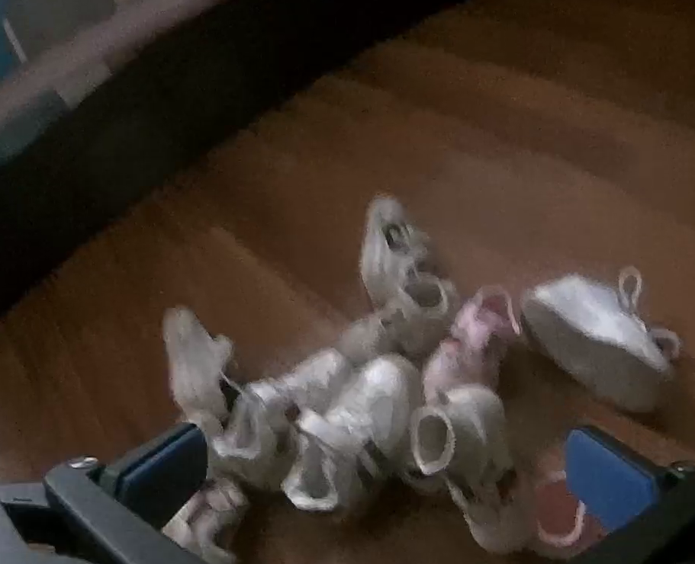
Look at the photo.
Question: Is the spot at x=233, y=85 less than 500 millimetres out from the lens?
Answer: nope

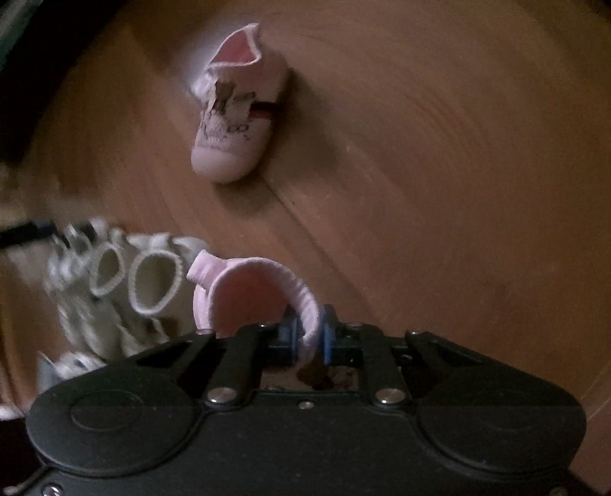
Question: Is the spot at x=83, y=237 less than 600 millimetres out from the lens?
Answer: yep

